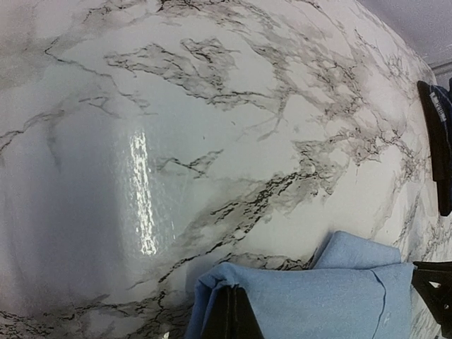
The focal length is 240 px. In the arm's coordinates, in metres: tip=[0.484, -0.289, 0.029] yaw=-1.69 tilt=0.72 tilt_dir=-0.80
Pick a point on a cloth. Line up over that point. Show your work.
Cloth: at (332, 296)
Going straight down, the gripper lands at: (214, 285)
Offset right in the image: about 0.082 m
Offset up in the image: about -0.025 m
Image right, in the arm's axes = (cos(yaw), sin(yaw)) = (cos(-1.69), sin(-1.69)) = (-0.119, -0.993)
Image up, in the arm's axes = (-sin(yaw), cos(yaw)) = (0.993, -0.119)
Move = offset right * image right + offset up * image up = 0.082 * (-0.119, -0.993) + (-0.025) * (0.993, -0.119) = (-0.035, -0.078) m
Goal = tip + move = (0.484, -0.289) + (-0.035, -0.078) = (0.449, -0.367) m
Distance to move = sqrt((-0.035)^2 + (-0.078)^2) = 0.085 m
Lined up before the move (within 0.02 m)? 0.085 >= 0.02, so no
